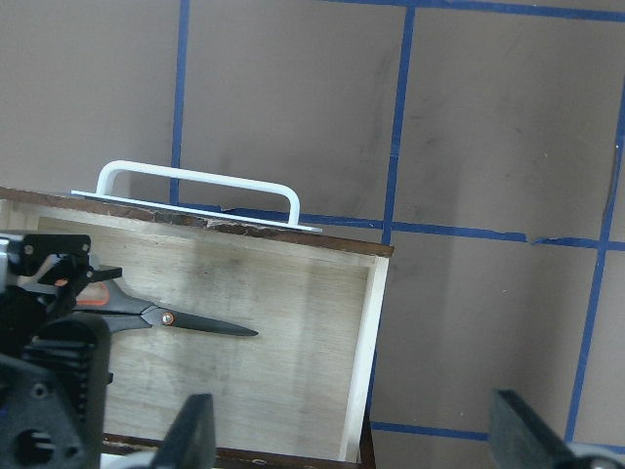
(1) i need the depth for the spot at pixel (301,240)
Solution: 13.0 inches
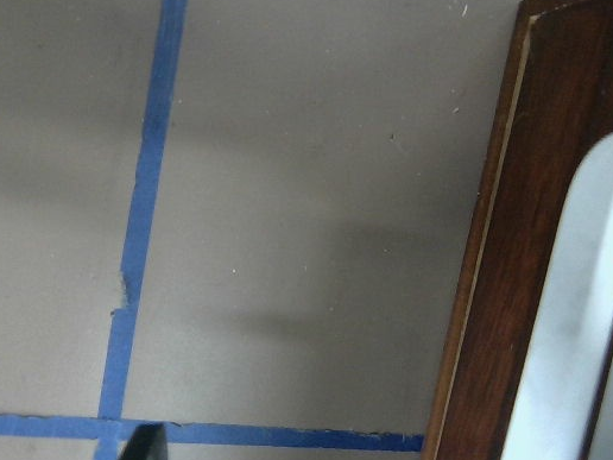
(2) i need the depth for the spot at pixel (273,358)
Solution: 10.3 inches
